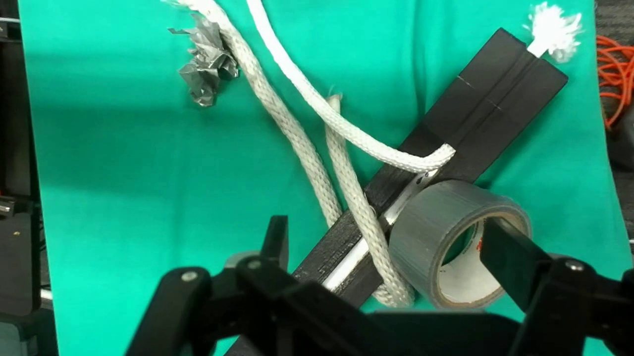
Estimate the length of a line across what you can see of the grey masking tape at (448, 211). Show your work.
Actual span ≈ 9.2 cm
Edge pixels: (428, 299), (482, 189)
Span in pixels = √((482 - 428)² + (299 - 189)²) = 123 px
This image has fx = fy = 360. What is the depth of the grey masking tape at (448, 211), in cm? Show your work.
Distance = focal length × actual span / span in pixels = 360 × 9.2 / 123 = 26.9 cm
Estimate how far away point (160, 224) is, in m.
0.403
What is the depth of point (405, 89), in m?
0.337
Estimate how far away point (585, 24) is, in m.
0.297
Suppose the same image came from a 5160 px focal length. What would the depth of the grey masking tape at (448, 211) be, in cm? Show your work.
Distance = focal length × actual span / span in pixels = 5160 × 9.2 / 123 = 386.0 cm
